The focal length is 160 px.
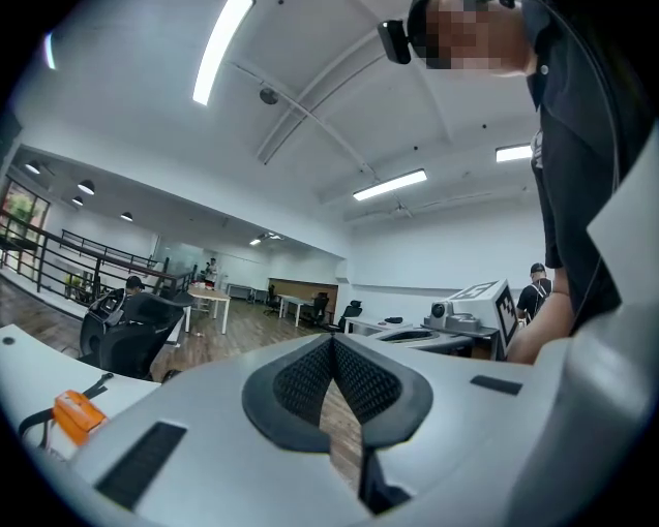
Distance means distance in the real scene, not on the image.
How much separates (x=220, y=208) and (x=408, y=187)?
11.104 ft

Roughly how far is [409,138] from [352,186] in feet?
4.886

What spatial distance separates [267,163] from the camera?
8.518 feet

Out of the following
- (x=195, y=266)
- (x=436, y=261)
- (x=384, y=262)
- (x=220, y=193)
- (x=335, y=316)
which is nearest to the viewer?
(x=220, y=193)

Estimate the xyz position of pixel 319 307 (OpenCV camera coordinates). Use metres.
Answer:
(-0.298, 1.268, 4.388)

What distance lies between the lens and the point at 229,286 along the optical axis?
18.541 feet

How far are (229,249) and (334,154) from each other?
533.7cm

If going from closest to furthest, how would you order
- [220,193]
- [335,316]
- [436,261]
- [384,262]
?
[220,193], [436,261], [384,262], [335,316]

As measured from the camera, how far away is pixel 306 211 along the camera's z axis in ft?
10.947

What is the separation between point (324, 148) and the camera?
2216 mm

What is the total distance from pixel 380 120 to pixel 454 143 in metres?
1.122

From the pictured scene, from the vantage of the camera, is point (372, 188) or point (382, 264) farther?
point (382, 264)

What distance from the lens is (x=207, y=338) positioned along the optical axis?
218.2 cm

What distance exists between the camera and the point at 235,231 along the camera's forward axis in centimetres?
554.5

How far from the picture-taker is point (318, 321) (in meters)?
4.443

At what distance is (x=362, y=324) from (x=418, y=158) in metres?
2.956

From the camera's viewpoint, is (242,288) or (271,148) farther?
(242,288)

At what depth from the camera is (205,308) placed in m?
3.827

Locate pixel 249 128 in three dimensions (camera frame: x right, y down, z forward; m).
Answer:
(-1.329, -2.236, 1.907)

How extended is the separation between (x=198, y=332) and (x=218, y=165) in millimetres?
3006

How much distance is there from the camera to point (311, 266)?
5.489m

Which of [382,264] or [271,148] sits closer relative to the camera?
[271,148]

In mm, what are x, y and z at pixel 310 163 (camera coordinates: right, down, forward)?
(-352, -1881, 2610)
